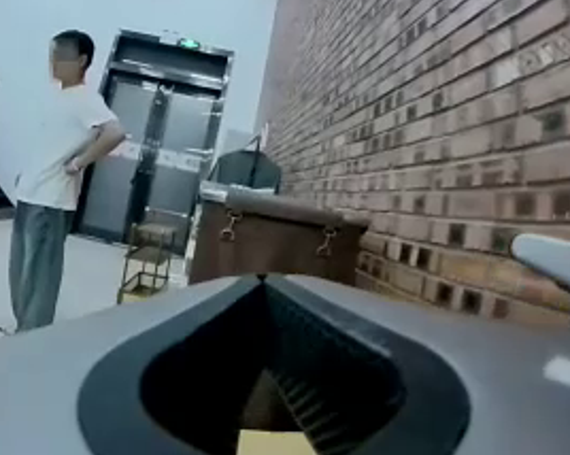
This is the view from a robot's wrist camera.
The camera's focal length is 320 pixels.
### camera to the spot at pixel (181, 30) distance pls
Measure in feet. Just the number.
13.0

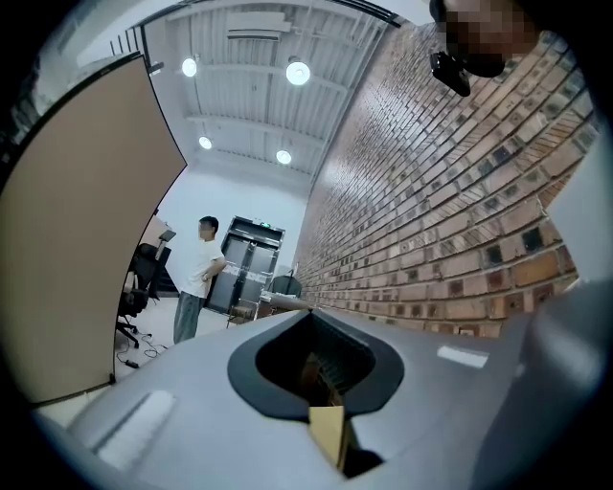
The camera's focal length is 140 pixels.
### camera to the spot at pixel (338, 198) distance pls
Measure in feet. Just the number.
5.3

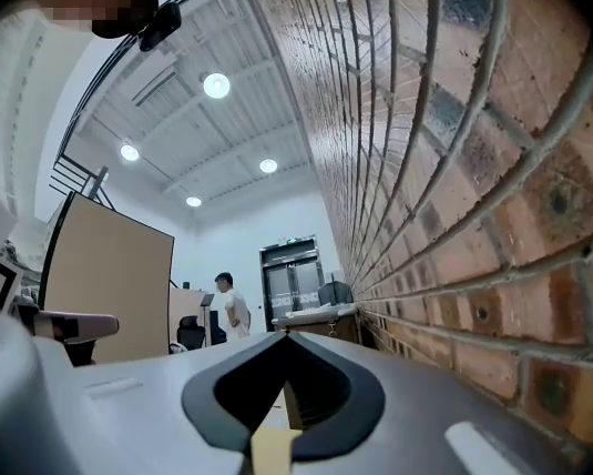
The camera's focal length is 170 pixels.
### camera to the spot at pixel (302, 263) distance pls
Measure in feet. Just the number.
15.9

